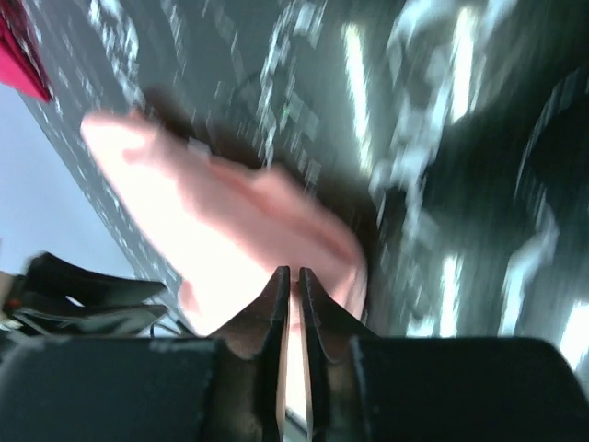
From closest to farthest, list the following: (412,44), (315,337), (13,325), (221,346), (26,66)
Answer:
(221,346)
(315,337)
(412,44)
(13,325)
(26,66)

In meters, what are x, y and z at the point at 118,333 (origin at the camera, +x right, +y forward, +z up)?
(-0.178, 0.354, -0.108)

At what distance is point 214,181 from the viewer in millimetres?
197

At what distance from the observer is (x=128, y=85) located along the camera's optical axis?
0.25 meters

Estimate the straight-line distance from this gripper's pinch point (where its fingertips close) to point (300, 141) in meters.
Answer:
0.06

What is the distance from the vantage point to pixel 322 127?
0.455 feet

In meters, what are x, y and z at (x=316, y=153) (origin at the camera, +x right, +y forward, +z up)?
(0.007, 0.150, 0.030)

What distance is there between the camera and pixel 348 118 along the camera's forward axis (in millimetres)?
127

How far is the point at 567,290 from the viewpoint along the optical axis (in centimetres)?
10.5

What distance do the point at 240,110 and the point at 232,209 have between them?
49 millimetres

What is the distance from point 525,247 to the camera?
0.11 metres

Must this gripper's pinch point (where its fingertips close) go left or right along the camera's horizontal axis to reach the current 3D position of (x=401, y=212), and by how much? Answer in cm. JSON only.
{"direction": "right", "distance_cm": 4.0}

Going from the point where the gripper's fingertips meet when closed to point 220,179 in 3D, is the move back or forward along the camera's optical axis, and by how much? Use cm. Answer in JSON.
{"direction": "forward", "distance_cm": 4.9}

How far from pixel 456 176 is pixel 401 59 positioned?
0.126ft

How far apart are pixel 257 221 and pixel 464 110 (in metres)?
0.11

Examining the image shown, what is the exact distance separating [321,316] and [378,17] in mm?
82

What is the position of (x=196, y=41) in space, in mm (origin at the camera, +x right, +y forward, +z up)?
(-47, 164, 84)

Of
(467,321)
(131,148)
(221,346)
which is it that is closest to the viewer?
(221,346)

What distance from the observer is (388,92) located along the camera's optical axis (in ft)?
0.36

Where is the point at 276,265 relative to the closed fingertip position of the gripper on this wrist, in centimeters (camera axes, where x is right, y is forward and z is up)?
(-0.8, 1.6, 0.1)

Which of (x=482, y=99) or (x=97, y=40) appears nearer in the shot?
(x=482, y=99)

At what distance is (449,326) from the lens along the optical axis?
0.15 metres

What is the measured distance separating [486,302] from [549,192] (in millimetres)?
52

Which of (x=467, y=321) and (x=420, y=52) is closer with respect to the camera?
(x=420, y=52)

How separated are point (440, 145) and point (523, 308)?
0.206ft

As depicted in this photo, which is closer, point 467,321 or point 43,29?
point 467,321

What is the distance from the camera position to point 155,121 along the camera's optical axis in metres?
0.25
